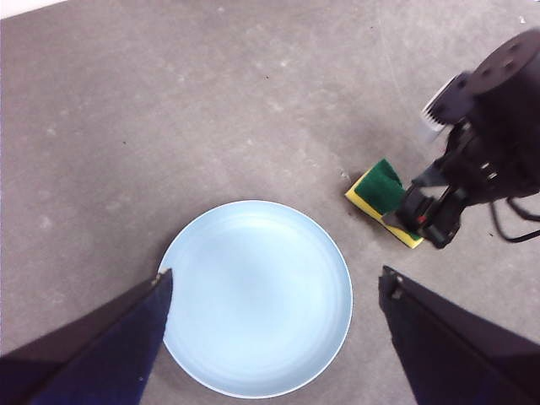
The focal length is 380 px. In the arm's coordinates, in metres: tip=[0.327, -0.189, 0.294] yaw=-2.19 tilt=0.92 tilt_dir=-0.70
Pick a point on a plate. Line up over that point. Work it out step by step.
Plate: pixel (259, 320)
Going straight down, the gripper lands at: (249, 384)
Offset right in the image ≈ 0.009 m
Offset up in the image ≈ 0.060 m
Image right, in the arm's axes = (cos(yaw), sin(yaw)) = (cos(-2.19), sin(-2.19)) = (-0.580, -0.814)
Image up, in the arm's axes = (-sin(yaw), cos(yaw)) = (0.814, -0.580)
Move = offset right * image right + offset up * image up = 0.009 * (-0.580, -0.814) + 0.060 * (0.814, -0.580) = (0.044, -0.042) m
Goal = tip + move = (0.327, -0.189) + (0.044, -0.042) = (0.371, -0.231) m
Length of the move = sqrt(0.044^2 + (-0.042)^2) = 0.061 m
Lined up to begin with (within 0.02 m)? 0.061 >= 0.02, so no
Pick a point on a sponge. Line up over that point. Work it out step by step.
Sponge: pixel (377, 191)
Going straight down, the gripper lands at: (249, 384)
Offset right in the image ≈ 0.145 m
Offset up in the image ≈ 0.207 m
Image right, in the arm's axes = (cos(yaw), sin(yaw)) = (cos(-2.19), sin(-2.19)) = (-0.580, -0.814)
Image up, in the arm's axes = (-sin(yaw), cos(yaw)) = (0.814, -0.580)
Move = offset right * image right + offset up * image up = 0.145 * (-0.580, -0.814) + 0.207 * (0.814, -0.580) = (0.084, -0.238) m
Goal = tip + move = (0.327, -0.189) + (0.084, -0.238) = (0.411, -0.427) m
Length of the move = sqrt(0.084^2 + (-0.238)^2) = 0.252 m
Lined up to begin with (within 0.02 m)? 0.252 >= 0.02, so no
